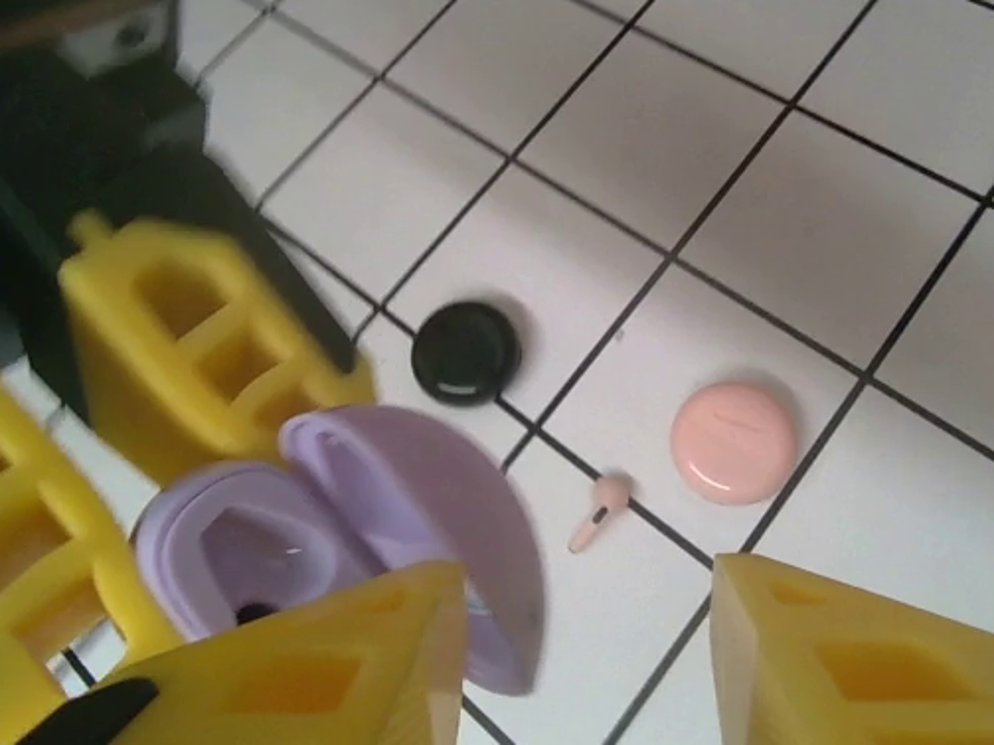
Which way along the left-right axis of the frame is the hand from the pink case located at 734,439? left
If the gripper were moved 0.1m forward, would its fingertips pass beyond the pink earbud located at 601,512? no
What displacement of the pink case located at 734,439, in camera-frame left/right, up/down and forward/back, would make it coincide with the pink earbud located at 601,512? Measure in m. 0.051 left, 0.030 down, 0.006 forward
